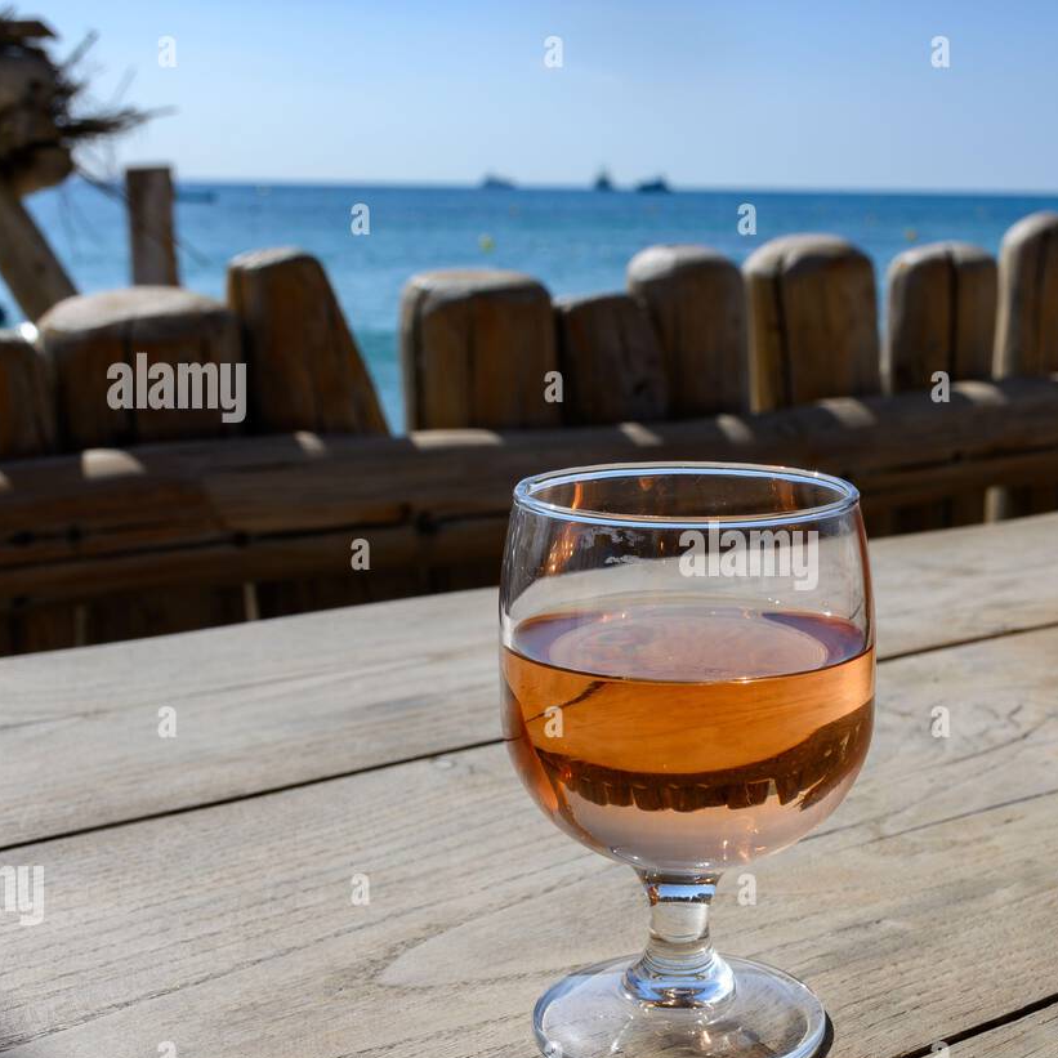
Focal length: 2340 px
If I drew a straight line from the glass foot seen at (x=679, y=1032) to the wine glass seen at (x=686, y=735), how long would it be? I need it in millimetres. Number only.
75
